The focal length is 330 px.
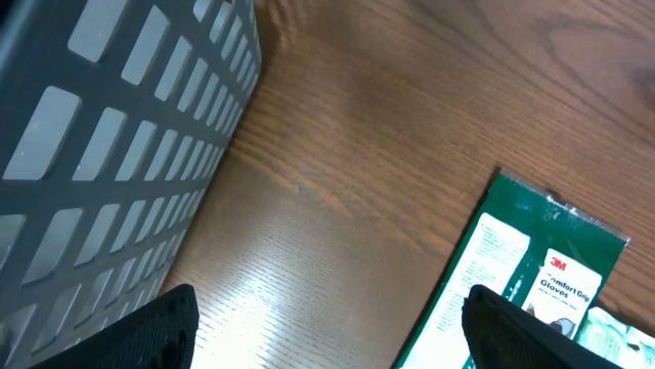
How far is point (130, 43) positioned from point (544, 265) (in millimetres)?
360

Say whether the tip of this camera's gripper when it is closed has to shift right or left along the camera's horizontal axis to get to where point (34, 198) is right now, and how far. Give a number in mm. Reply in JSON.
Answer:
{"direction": "left", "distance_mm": 81}

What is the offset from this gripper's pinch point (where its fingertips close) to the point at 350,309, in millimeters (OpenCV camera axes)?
(21, 86, 226)

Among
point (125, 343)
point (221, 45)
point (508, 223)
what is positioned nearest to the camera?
point (125, 343)

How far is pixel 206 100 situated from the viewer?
0.181m

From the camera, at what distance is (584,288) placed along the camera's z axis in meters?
0.311

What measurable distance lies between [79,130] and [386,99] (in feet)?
0.884

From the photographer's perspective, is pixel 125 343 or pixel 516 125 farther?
pixel 516 125

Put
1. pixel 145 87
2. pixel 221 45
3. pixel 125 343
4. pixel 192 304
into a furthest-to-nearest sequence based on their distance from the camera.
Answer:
pixel 221 45 > pixel 145 87 > pixel 192 304 > pixel 125 343

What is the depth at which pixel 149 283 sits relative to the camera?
0.780 feet

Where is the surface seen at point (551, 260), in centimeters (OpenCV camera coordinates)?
(21.0, 7.2, 31.3)

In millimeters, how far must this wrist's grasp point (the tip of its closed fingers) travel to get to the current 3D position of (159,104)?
102

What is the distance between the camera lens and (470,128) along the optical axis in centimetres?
32.5

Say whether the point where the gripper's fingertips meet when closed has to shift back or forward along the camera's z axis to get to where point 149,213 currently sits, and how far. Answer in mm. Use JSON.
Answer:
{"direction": "forward", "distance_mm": 79}

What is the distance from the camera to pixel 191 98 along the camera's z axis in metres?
0.161

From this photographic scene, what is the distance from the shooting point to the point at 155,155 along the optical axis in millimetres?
149

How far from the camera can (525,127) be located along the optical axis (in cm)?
32.6

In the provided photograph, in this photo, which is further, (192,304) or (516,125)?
(516,125)

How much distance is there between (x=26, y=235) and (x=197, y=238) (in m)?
0.233

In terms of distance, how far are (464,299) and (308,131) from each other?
0.711 feet

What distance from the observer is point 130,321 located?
7.0cm

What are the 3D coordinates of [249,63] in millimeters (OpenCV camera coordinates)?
(-57, -86, 234)

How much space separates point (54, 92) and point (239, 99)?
0.174 m

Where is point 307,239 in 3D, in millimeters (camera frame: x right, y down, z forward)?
(-22, 52, 321)

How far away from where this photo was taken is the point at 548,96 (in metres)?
0.327

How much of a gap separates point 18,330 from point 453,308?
0.307m
